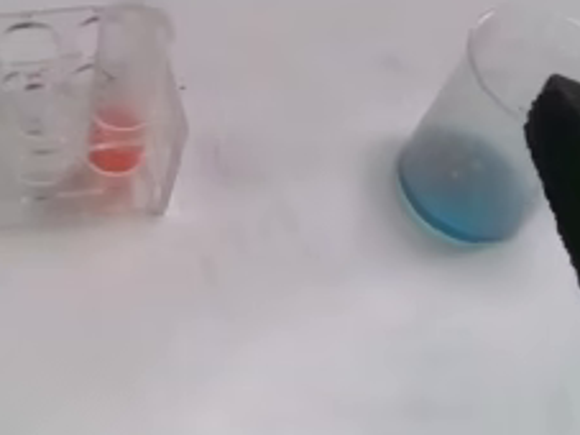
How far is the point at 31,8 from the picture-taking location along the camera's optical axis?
45.0cm

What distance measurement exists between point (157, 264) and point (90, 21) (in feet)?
0.397

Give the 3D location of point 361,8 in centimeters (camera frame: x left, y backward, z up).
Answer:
(-4.3, -51.8, 12.9)

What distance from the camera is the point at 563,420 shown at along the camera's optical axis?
421mm

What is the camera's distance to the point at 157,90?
1.156 feet

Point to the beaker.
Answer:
[489, 144]

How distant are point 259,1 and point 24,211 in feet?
0.672

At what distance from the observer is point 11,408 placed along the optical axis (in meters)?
0.348

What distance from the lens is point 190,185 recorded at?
0.424 m

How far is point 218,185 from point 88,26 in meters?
0.107

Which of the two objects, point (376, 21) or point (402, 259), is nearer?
point (402, 259)

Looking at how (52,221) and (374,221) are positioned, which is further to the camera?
(374,221)

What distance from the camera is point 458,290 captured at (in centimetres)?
43.9

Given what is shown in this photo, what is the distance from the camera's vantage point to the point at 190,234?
16.19 inches

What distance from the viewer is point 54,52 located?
366 mm

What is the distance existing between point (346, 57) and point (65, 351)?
0.242 metres

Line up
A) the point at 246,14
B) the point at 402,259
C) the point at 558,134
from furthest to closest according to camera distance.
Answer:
the point at 246,14 → the point at 402,259 → the point at 558,134

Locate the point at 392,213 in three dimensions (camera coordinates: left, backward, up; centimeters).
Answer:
(-5.1, -45.1, 0.3)
